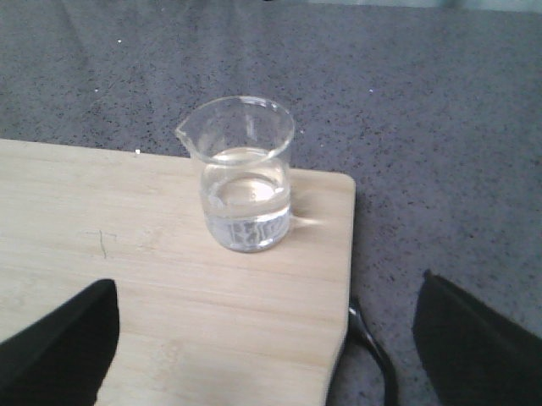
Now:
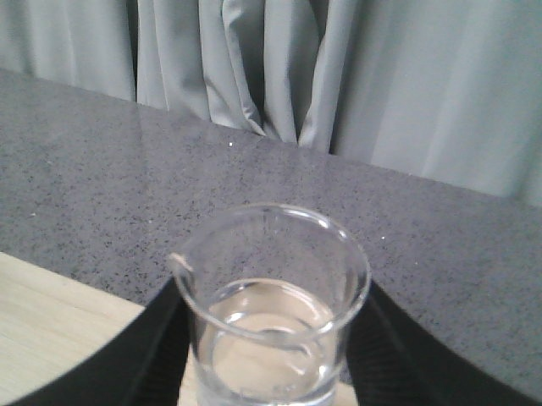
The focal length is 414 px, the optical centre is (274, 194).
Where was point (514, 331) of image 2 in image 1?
[439, 111]
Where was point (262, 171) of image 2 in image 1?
[199, 28]
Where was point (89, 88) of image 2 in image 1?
out of view
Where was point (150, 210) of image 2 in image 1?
[93, 81]
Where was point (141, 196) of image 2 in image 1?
[81, 72]
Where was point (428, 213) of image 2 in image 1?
[364, 34]
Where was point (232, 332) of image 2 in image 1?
moved
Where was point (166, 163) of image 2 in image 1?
[100, 39]
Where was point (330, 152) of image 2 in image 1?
[267, 0]
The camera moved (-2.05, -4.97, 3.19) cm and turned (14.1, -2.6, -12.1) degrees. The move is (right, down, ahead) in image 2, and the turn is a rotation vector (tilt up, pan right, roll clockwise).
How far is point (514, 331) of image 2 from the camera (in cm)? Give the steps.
Match in image 1: (439, 111)
Lens distortion: small
Without the rotation = (439, 111) rotated by (-14.1, 2.6, 12.1) degrees = (463, 251)
Parallax in y = 251 - 331 = -80 px
Pixels from centre = 251 - 194 = 57 px
Depth = (focal length * move down - pixels from centre * move ahead) / parallax = (414 * (-4.97) - 57 * 3.19) / (-80) = (-2057.58 - 181.83) / (-80) = -2239.41 / (-80) = 28.0 cm
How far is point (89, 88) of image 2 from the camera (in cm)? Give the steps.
Match in image 1: out of view, so can't triangulate
Estimated depth ~ 61.4 cm
